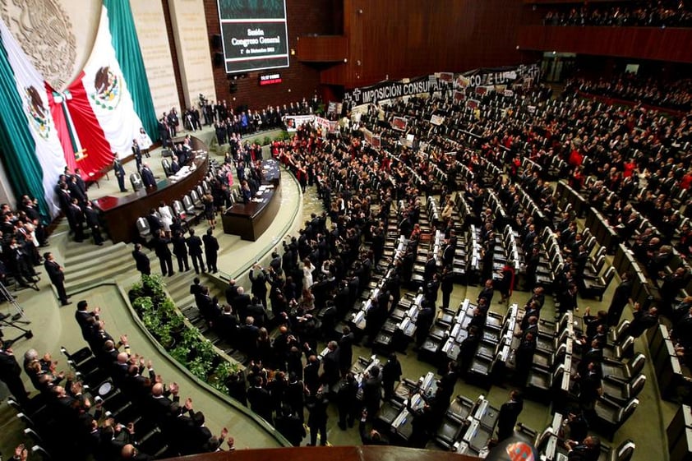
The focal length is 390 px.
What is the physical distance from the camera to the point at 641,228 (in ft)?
36.8

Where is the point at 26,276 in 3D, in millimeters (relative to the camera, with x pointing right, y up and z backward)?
(-7217, -1040, -8914)

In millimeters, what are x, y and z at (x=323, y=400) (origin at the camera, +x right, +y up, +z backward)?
(-357, -2688, -6230)

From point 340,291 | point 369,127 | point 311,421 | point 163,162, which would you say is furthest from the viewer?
point 369,127

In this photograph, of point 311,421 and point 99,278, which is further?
point 99,278

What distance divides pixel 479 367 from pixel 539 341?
1.56 metres

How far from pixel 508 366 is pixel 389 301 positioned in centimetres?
287

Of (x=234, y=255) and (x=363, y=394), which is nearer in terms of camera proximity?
(x=363, y=394)

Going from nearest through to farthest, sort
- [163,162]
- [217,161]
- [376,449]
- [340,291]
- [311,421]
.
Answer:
1. [376,449]
2. [311,421]
3. [340,291]
4. [163,162]
5. [217,161]

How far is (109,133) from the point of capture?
633 inches

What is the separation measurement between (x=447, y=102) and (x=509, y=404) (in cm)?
2380

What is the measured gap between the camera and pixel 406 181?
53.7ft

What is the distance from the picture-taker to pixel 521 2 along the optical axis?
97.9 ft

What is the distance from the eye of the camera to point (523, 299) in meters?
10.3

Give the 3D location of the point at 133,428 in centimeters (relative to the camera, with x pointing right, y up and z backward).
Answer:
(-326, -304, -606)

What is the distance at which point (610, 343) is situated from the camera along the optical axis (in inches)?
315

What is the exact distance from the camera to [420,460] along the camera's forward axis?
81.2 inches

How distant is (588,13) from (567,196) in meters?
20.1

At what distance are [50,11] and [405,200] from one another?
13.8m

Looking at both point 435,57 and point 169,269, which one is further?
point 435,57

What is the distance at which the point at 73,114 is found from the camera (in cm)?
1391

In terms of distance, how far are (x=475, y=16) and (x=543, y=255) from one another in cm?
2543

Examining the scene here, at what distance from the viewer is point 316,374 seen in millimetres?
6945
